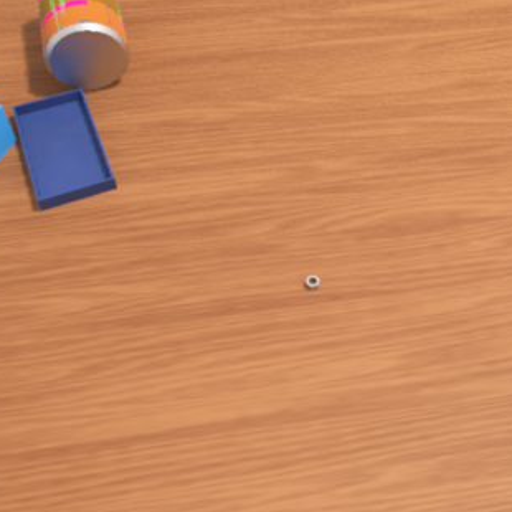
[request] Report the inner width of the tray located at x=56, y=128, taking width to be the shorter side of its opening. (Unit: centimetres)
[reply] 5.9 cm
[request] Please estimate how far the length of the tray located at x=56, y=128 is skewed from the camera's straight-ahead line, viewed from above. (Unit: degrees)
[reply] 16°
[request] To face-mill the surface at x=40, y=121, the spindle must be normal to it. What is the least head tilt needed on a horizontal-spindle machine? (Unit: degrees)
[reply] 90°
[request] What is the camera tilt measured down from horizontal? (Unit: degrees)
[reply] 54°
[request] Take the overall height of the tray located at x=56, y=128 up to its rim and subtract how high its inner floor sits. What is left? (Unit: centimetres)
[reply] 1.1 cm
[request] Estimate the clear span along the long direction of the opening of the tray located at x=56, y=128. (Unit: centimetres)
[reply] 11.6 cm
